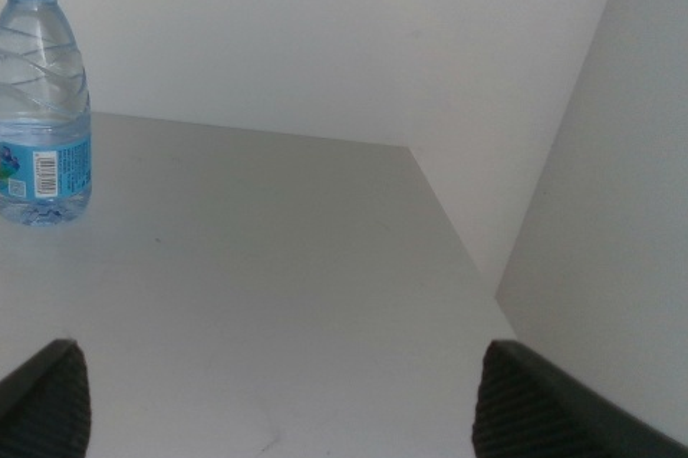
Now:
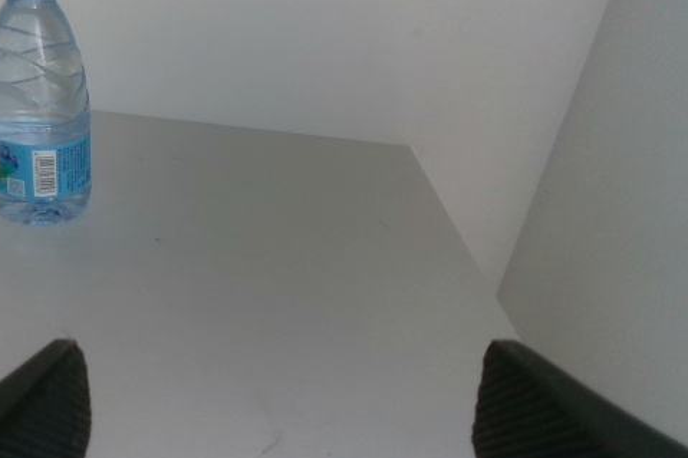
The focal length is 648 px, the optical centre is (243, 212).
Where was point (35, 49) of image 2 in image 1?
[36, 51]
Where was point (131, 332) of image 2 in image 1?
[131, 332]
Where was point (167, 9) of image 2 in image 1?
[167, 11]
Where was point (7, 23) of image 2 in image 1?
[9, 25]
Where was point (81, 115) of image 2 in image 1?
[81, 116]
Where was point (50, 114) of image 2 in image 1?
[51, 115]
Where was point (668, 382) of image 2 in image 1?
[667, 383]
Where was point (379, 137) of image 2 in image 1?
[379, 138]
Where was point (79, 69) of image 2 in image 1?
[80, 71]
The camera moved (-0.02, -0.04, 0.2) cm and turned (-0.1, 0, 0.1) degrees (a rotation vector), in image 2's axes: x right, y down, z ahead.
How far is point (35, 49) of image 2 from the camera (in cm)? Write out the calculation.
In image 1: (36, 51)
Lens distortion: small
With the camera's turn undone = (36, 51) rotated by (0.1, 0, -0.1) degrees = (36, 50)
Parallax in x = 36 - 35 = 1 px, too small to triangulate
Depth ≈ 39.5 cm
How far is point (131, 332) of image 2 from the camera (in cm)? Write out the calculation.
In image 1: (131, 332)
Lens distortion: small
With the camera's turn undone = (131, 332) rotated by (0.1, 0, -0.1) degrees = (131, 331)
Parallax in y = 331 - 332 = -1 px, too small to triangulate
Depth ≈ 35.9 cm
